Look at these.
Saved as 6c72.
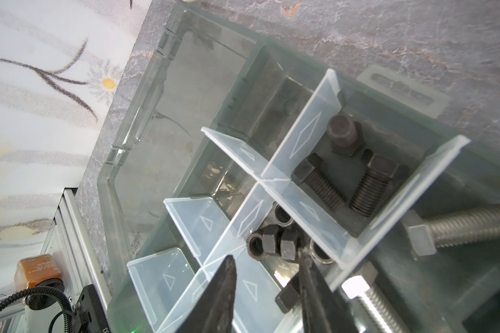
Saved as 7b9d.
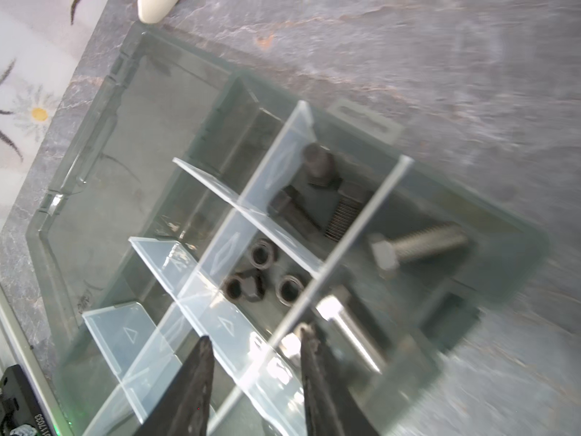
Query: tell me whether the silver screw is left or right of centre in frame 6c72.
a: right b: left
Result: a
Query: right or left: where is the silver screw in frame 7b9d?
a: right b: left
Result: a
